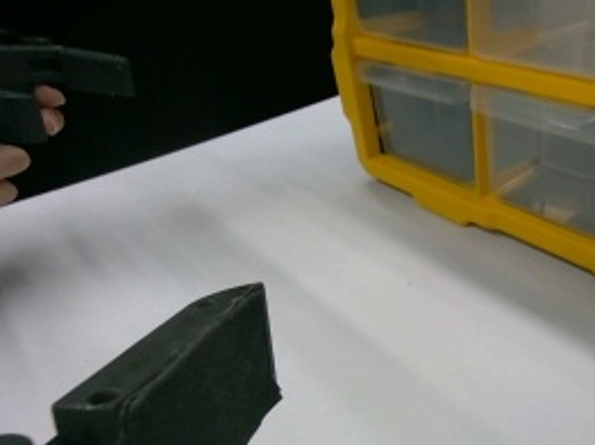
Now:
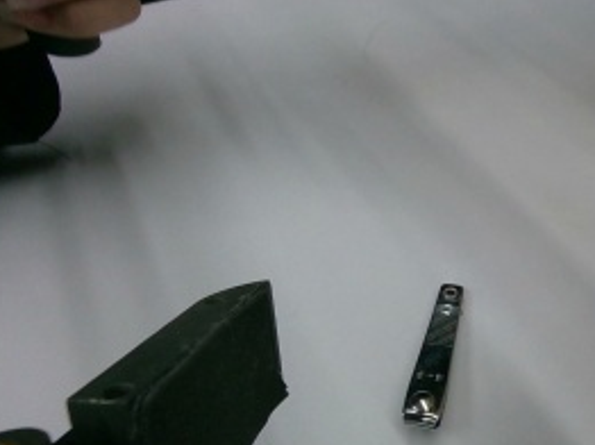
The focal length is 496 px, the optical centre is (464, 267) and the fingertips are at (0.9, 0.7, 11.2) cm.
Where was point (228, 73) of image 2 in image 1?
[89, 230]
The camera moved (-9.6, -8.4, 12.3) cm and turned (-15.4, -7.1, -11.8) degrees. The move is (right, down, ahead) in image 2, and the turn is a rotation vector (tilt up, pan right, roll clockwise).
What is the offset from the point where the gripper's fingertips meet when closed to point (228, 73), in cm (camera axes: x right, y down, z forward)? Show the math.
Match in image 1: (89, 230)
Lens distortion: small
With the camera's turn undone = (89, 230) rotated by (15.4, 7.1, 11.8) degrees = (182, 28)
Disparity in x = 182 − 228 = -46 px
Pixels from centre = 182 − 464 = -282 px
Depth = (focal length × move right − pixels from centre × move ahead) ÷ disparity = (496 × (-9.6) − (-282) × 12.3) ÷ (-46) = (-4761.6 − (-3468.6)) ÷ (-46) = -1293 ÷ (-46) = 28.1 cm
Right of the camera ≈ -13.5 cm
Down from the camera ≈ -11.1 cm
From the fingertips = (right, down, depth) − fingertips = (-13.5, -11.1, 28.1) − (0.9, 0.7, 11.2) = (-14.4, -11.8, 16.9) cm
Between the fingers? no
